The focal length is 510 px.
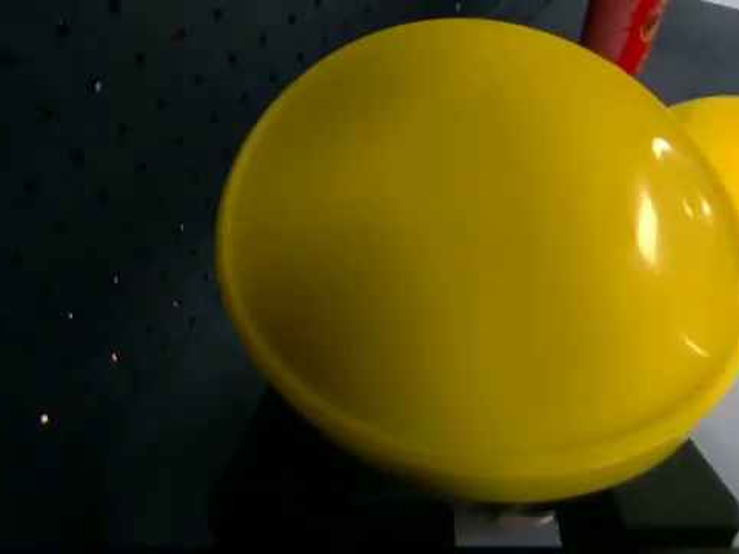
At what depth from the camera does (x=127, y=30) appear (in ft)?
0.804

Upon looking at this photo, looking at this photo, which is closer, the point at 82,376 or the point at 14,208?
the point at 14,208

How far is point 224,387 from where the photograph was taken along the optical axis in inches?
13.67

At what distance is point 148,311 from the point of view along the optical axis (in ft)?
1.099

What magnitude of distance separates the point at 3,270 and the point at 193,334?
133mm

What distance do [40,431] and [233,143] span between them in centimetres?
20.6

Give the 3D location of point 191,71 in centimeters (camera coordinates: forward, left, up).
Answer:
(28.0, 9.5, 11.0)

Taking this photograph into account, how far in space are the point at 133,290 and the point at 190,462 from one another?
11.1 centimetres

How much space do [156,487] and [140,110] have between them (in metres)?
0.216

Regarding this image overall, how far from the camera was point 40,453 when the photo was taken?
315mm

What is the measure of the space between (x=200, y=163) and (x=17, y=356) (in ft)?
0.470

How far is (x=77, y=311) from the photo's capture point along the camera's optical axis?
0.971 ft

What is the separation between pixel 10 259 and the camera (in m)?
0.256

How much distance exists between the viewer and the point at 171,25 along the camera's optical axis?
0.262 meters

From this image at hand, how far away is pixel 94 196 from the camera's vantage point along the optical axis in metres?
0.272

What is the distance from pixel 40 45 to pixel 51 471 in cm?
24.6

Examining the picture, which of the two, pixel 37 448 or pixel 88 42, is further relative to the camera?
pixel 37 448

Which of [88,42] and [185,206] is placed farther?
[185,206]

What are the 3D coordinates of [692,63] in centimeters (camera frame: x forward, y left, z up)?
(51.4, -34.3, 22.7)

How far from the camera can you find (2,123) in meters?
0.227

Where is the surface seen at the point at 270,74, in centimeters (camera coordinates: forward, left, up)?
(32.3, 6.1, 12.6)
